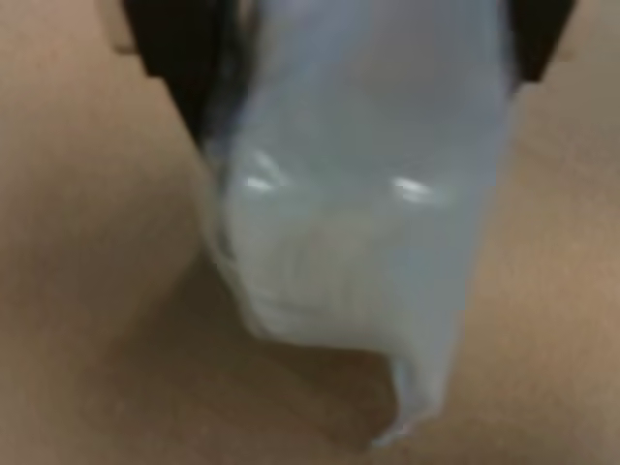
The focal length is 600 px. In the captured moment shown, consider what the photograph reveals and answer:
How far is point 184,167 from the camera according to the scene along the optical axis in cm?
12.2

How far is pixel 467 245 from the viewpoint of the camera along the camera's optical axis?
10.9 centimetres

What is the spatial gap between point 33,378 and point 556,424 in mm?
88

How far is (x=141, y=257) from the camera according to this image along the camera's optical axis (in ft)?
0.36

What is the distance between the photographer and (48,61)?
0.13 meters

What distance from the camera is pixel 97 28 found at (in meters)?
0.14

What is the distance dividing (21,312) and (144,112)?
0.05 m

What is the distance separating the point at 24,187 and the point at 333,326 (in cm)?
6.6

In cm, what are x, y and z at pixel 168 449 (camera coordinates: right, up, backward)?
(-2.3, -3.5, -9.6)

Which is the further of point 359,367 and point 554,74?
point 554,74

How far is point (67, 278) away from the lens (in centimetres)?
10.8

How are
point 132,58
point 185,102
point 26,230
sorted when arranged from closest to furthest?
1. point 185,102
2. point 26,230
3. point 132,58

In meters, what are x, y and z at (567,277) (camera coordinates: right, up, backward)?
(0.050, -0.009, -0.118)

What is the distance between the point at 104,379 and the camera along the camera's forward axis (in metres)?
0.10

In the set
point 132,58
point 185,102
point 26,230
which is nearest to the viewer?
point 185,102

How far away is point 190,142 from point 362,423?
0.215ft

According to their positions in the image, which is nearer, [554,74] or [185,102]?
[185,102]

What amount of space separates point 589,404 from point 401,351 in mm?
37

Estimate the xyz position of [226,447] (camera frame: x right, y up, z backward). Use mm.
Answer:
(-14, -35, -97)

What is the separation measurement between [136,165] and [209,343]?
4.1 centimetres

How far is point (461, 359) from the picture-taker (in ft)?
0.35

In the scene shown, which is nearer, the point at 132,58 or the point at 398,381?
the point at 398,381

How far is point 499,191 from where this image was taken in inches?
4.91
